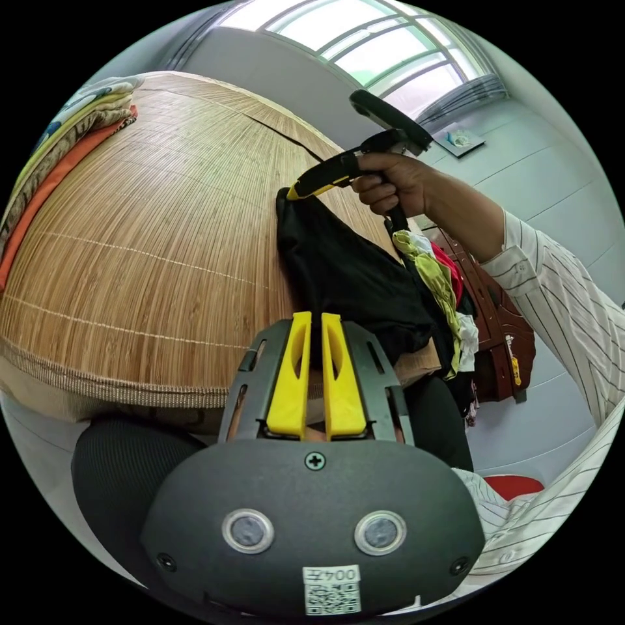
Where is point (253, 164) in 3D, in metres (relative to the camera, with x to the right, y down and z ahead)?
(-0.129, -0.322, 0.292)

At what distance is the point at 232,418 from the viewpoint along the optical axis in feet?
0.205

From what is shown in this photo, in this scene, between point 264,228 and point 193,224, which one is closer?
point 193,224

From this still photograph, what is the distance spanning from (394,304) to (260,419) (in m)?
0.407

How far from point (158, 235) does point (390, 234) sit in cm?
86.0

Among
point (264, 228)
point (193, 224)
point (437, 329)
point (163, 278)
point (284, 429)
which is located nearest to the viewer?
point (284, 429)

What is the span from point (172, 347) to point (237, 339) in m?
0.060

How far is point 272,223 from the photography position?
0.261 meters

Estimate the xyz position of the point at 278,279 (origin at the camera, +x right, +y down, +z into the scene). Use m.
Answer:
(-0.046, -0.049, 0.226)

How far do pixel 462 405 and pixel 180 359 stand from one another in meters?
1.168

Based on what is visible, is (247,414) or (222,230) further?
(222,230)

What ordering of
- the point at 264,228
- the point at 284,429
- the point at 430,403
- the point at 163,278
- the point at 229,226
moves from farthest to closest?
the point at 430,403
the point at 264,228
the point at 229,226
the point at 163,278
the point at 284,429

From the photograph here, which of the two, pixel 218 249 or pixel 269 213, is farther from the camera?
pixel 269 213

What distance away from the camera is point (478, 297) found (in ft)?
3.279

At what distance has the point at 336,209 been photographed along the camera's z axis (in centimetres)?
46.2

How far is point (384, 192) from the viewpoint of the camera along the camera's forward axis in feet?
0.620

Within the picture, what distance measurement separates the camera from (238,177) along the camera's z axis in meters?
0.246

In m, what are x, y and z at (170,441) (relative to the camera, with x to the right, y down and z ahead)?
(-0.130, 0.110, 0.110)

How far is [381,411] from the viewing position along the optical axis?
6.5 centimetres

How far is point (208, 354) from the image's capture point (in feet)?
0.459

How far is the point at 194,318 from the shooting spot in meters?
0.142

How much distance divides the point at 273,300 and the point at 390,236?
0.773 metres

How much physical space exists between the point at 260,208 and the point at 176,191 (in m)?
0.133
